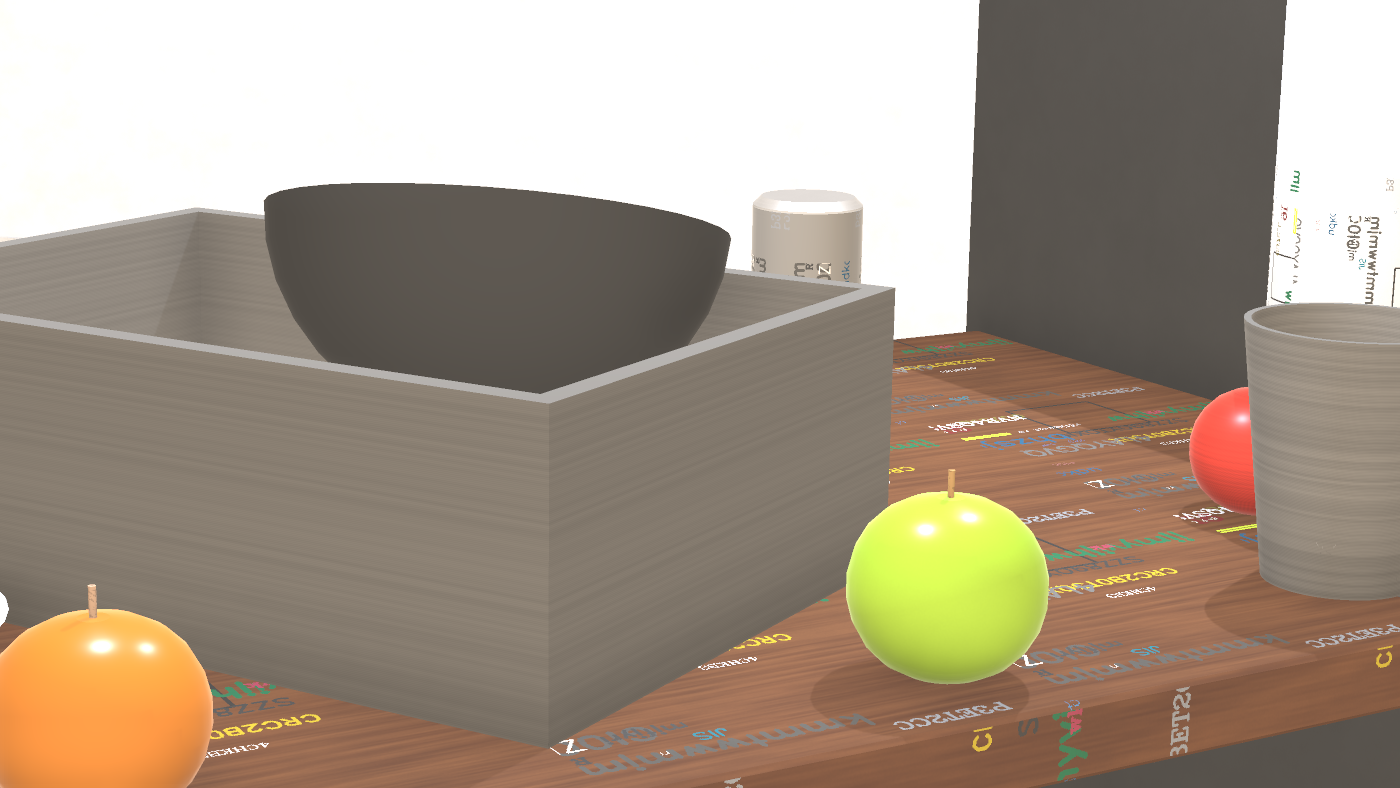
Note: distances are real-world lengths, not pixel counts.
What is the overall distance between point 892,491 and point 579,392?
374 mm

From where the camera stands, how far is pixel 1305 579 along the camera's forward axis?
1.029 meters

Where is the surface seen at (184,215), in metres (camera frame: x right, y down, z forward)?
(-0.248, -0.086, 1.201)

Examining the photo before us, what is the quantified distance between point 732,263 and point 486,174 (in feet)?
1.260

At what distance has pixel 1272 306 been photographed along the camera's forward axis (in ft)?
3.489

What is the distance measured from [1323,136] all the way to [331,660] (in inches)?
21.00

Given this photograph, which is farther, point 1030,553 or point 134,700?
point 1030,553

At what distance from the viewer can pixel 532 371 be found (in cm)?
95.1

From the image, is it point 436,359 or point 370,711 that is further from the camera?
point 436,359

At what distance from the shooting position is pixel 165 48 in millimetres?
3565

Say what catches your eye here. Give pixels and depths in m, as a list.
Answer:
- cup [1326, 447]: 1.006 m

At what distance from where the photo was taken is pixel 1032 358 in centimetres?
148.8

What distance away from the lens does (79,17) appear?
139.71 inches

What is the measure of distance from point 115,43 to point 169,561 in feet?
9.106

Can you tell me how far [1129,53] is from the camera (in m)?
1.417

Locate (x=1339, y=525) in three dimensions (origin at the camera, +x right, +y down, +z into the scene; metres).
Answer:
(0.260, 0.054, 1.015)

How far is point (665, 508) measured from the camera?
0.894 metres

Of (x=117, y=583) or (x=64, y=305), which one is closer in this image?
(x=117, y=583)
